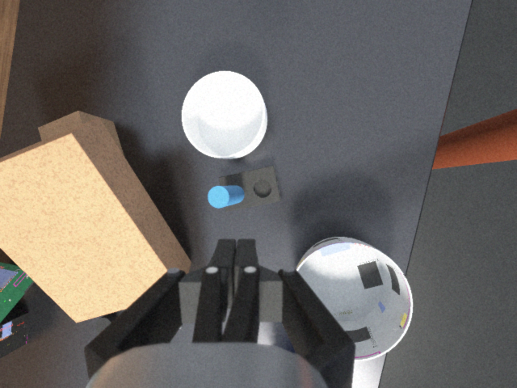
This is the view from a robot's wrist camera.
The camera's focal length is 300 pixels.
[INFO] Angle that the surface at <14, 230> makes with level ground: 29°
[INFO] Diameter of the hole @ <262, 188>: 0.020 m
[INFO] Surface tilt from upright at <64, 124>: 90°
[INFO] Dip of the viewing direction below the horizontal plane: 80°
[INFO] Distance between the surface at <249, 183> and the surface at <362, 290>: 0.170 m
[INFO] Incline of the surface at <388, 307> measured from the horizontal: 83°
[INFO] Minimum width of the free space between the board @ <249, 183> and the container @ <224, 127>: 0.017 m
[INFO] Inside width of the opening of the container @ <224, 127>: 0.084 m
